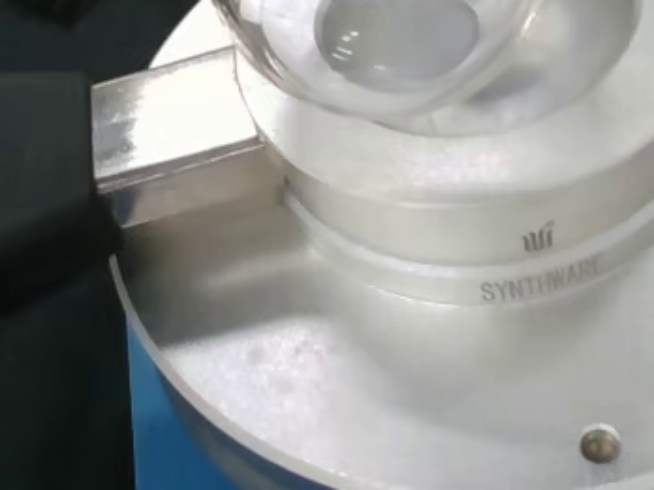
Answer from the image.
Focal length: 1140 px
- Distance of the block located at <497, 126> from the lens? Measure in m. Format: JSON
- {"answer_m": 0.17}
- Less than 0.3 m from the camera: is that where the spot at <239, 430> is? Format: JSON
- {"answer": true}
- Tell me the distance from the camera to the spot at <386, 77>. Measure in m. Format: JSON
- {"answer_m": 0.16}
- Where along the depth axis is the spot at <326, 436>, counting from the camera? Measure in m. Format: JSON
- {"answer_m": 0.18}
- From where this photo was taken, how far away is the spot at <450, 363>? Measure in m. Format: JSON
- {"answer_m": 0.18}
